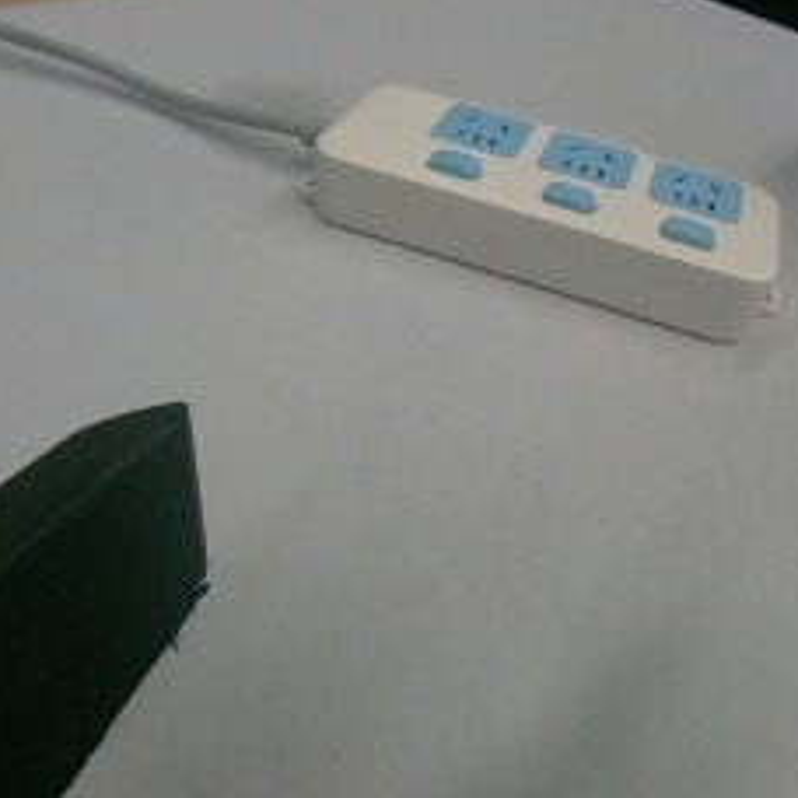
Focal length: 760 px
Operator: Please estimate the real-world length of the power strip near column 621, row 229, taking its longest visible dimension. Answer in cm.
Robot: 16.4 cm
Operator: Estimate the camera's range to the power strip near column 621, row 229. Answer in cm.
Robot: 25.5 cm
